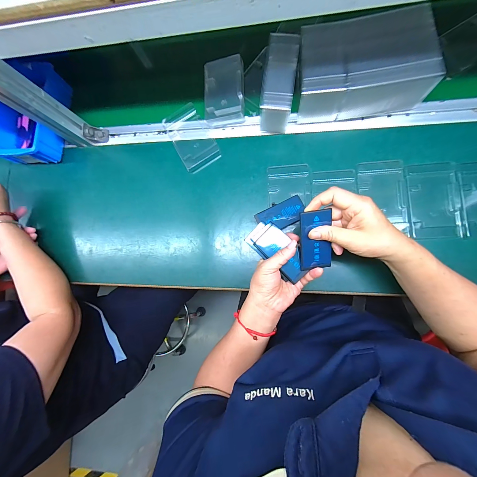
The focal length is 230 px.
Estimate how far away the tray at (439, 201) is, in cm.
38.4
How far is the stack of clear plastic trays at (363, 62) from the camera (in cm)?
37.4
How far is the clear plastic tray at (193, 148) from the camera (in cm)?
45.9
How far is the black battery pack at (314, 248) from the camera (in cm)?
32.2
